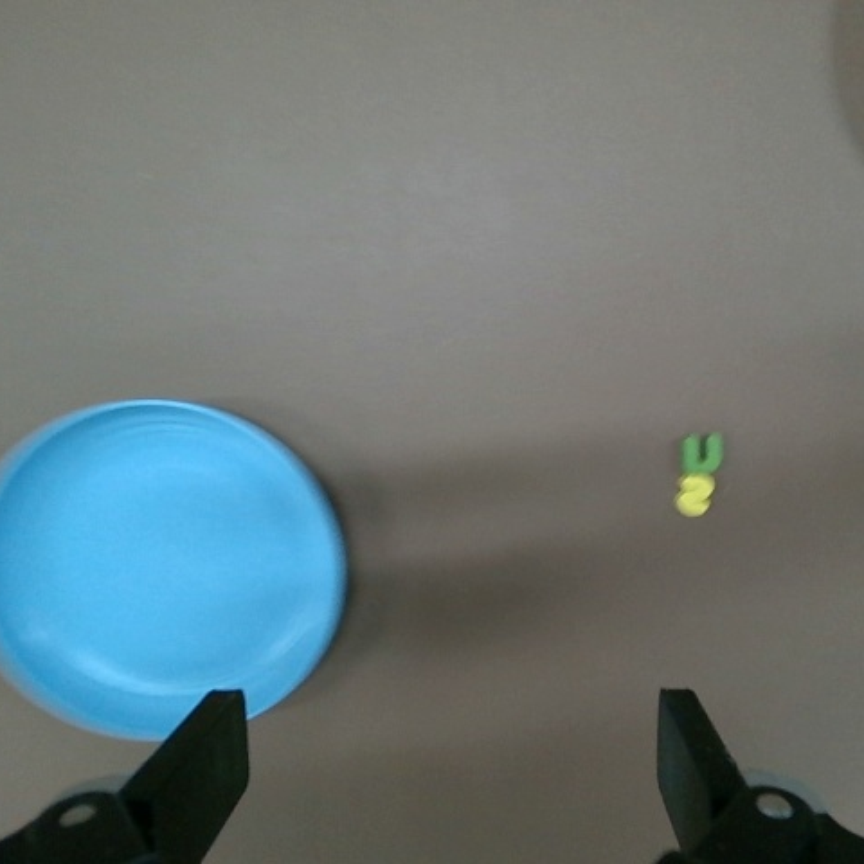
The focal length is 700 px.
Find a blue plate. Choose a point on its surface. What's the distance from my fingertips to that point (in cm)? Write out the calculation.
Where the fingertips would meet: at (455, 703), depth ~ 16.4 cm
Blue plate: at (155, 549), depth ~ 40.5 cm
Ahead = object depth - fingertip depth = 40.5 - 16.4 = 24.1 cm
Right of the fingertips ~ -19.0 cm
Down from the fingertips ~ 0.2 cm
Straight-line distance = sqrt(ahead**2 + right**2 + down**2) = sqrt(24.1**2 + (-19.0)**2 + 0.2**2) = 30.7 cm
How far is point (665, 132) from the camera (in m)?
0.407
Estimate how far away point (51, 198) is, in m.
0.377
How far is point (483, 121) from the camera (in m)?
0.395
